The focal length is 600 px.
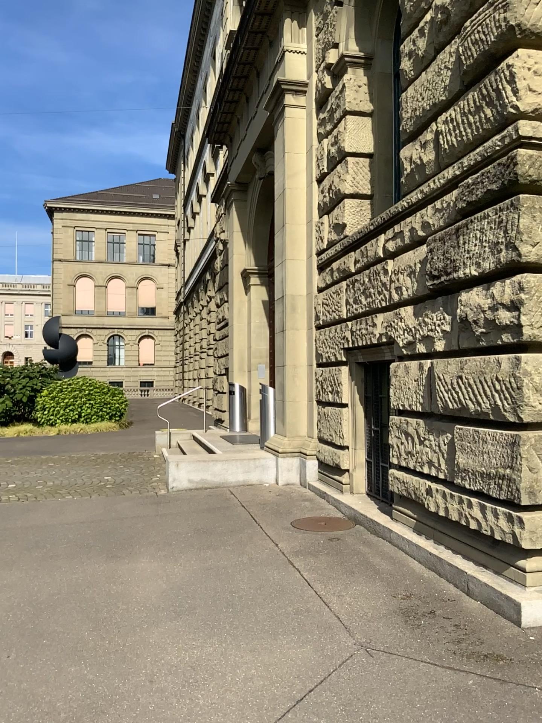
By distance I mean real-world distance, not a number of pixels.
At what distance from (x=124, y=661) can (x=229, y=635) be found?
24.3 inches

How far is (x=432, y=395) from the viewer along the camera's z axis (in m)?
4.87

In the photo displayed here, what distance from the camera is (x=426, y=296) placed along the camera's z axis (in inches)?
197

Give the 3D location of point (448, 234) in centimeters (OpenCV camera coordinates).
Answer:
(139, -92, 468)

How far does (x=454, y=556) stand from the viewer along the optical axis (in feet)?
14.6

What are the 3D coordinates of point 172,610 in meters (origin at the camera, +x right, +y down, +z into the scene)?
(-0.62, 1.62, 3.81)

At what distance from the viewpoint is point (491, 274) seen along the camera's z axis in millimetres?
4164

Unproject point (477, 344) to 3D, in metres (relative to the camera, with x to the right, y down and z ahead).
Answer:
(1.48, -0.06, 4.30)

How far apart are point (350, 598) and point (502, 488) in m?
1.24

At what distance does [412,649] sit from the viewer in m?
3.35

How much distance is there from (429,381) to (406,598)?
5.63ft

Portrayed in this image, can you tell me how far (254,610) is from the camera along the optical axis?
3.84 metres

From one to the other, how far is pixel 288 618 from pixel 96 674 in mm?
1201

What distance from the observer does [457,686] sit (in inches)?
117

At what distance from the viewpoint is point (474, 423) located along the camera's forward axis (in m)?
4.27

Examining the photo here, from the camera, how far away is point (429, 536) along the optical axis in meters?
4.87
